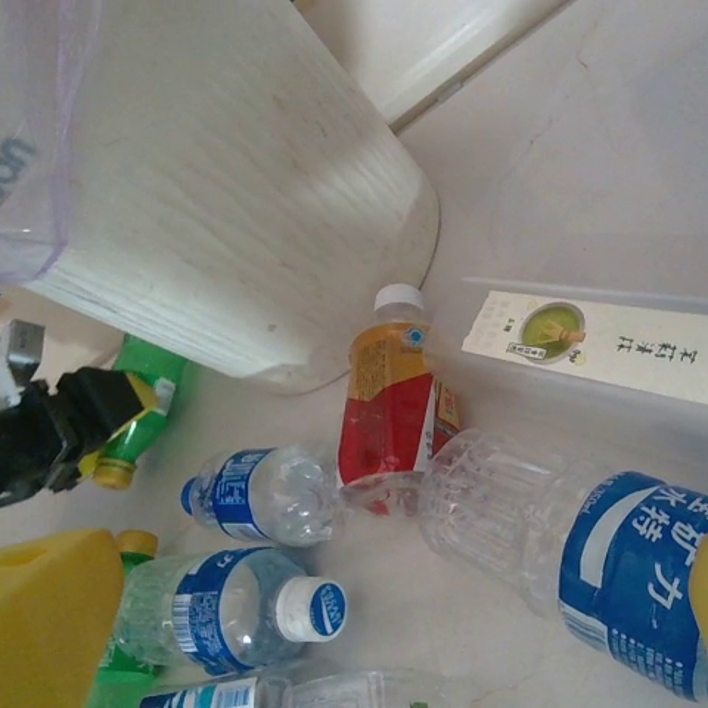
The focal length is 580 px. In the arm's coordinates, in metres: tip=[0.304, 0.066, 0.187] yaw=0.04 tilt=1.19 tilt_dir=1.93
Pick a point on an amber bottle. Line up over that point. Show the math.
Amber bottle: at (387, 398)
Where the gripper would land: (647, 650)
Offset right in the picture ≈ -0.100 m
Offset up in the picture ≈ 0.121 m
Picture right, in the arm's axes = (cos(yaw), sin(yaw)) = (cos(0.04), sin(0.04)) = (0.999, 0.040)
Picture up, in the arm's axes = (-sin(yaw), cos(yaw)) = (-0.040, 0.999)
Move = offset right * picture right + offset up * picture up = -0.100 * (0.999, 0.040) + 0.121 * (-0.040, 0.999) = (-0.105, 0.117) m
New position = tip + move = (0.304, 0.066) + (-0.105, 0.117) = (0.199, 0.183) m
Distance to move = sqrt((-0.105)^2 + 0.117^2) = 0.157 m
Lined up before the move (within 0.02 m)? 0.157 >= 0.02, so no
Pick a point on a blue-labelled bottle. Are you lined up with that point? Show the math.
Blue-labelled bottle: at (623, 562)
Where the gripper would land: (647, 650)
Offset right in the picture ≈ 0.000 m
Offset up in the picture ≈ 0.024 m
Picture right, in the arm's axes = (cos(yaw), sin(yaw)) = (cos(0.04), sin(0.04)) = (0.999, 0.040)
Picture up, in the arm's axes = (-sin(yaw), cos(yaw)) = (-0.040, 0.999)
Move = offset right * picture right + offset up * picture up = 0.000 * (0.999, 0.040) + 0.024 * (-0.040, 0.999) = (-0.001, 0.024) m
New position = tip + move = (0.304, 0.066) + (-0.001, 0.024) = (0.303, 0.090) m
Distance to move = sqrt((-0.001)^2 + 0.024^2) = 0.024 m
Lined up (within 0.02 m)? 0.024 >= 0.02, so no
